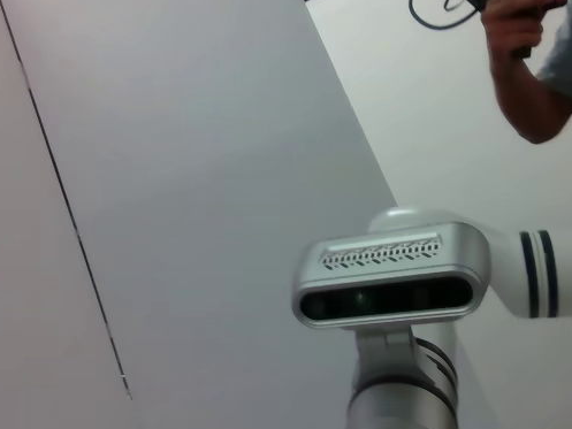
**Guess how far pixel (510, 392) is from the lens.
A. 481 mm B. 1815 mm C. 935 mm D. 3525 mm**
B

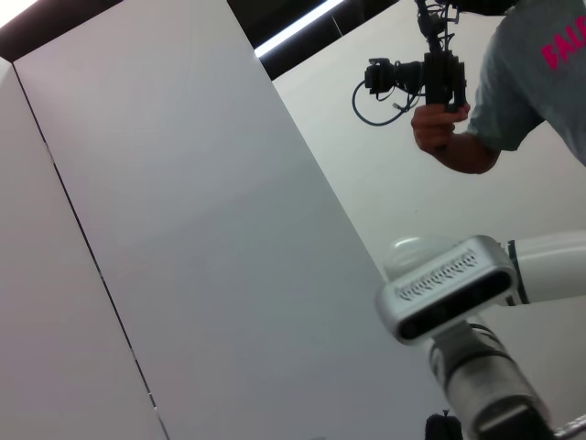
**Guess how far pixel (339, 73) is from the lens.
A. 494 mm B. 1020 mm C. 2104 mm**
C

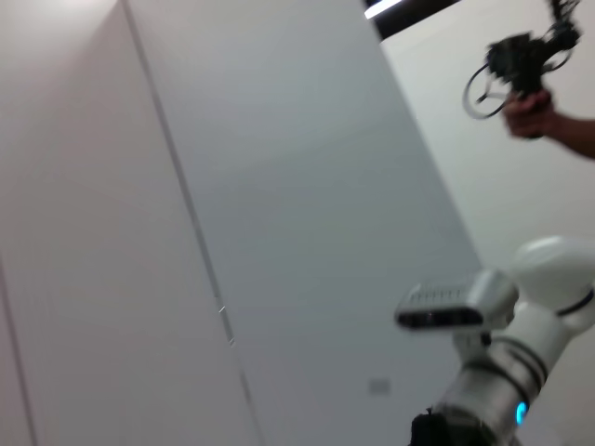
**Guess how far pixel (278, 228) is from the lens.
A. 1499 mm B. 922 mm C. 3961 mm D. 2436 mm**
B

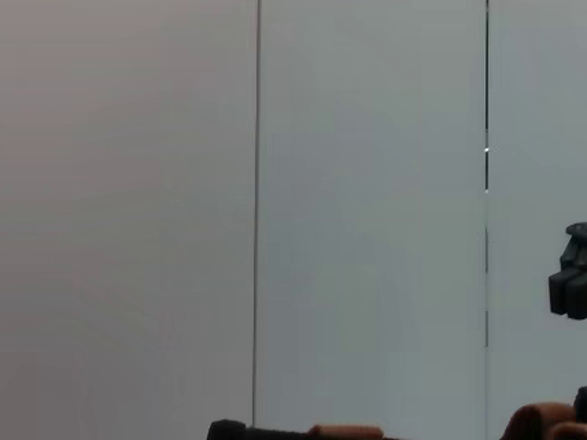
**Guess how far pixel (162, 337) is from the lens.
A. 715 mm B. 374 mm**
A

